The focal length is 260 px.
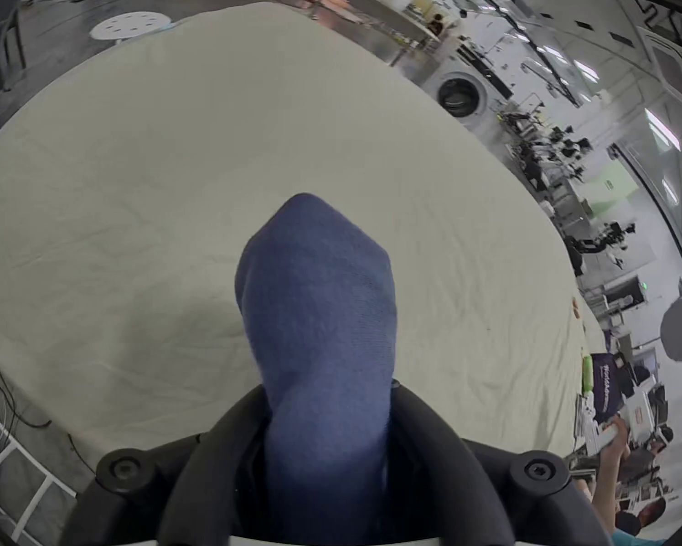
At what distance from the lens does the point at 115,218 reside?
0.184 meters

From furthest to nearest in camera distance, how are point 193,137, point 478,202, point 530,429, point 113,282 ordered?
1. point 478,202
2. point 530,429
3. point 193,137
4. point 113,282

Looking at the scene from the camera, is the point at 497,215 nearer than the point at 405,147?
No

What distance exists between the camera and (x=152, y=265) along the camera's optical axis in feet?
0.639

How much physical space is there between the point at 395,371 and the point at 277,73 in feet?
1.808

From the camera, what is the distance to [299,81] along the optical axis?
0.419 metres

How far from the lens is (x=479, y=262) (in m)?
0.493

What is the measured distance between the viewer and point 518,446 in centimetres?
38.4

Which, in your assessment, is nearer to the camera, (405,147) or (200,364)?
(200,364)

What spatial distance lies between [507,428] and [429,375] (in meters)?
0.269

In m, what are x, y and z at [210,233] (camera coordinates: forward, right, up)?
(0.236, -0.131, 0.038)

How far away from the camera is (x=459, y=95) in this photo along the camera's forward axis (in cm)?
161.5

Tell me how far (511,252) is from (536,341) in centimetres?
25.4

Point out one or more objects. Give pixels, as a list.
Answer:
- blue shirt (318,330)

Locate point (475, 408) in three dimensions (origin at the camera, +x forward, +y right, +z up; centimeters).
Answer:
(34.9, 21.7, -22.2)

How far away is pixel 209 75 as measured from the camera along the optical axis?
0.304m

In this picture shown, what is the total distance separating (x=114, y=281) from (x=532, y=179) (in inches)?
222.26

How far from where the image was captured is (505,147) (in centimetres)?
413.3
